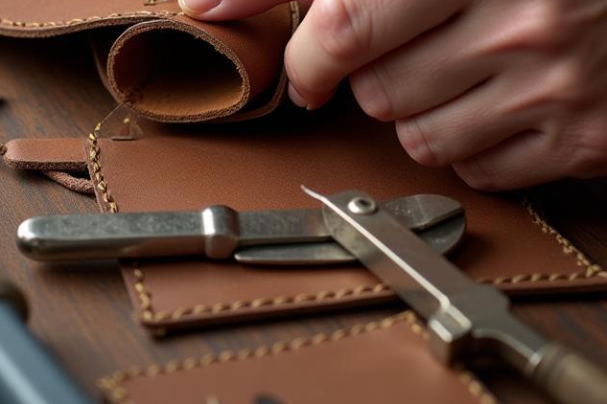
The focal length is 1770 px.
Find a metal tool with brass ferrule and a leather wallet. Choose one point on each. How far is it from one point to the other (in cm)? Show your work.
Metal tool with brass ferrule: pixel (229, 234), depth: about 41.5 cm
Leather wallet: pixel (276, 185), depth: about 44.0 cm
Gap in the image plane: about 1.5 cm
Depth gap = 44.0 - 41.5 = 2.5 cm
Distance = sqrt(gap in the image plane^2 + depth gap^2) = sqrt(1.5^2 + 2.5^2) = 2.9 cm
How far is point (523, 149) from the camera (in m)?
0.437
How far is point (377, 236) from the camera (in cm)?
41.1
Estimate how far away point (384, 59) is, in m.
0.443
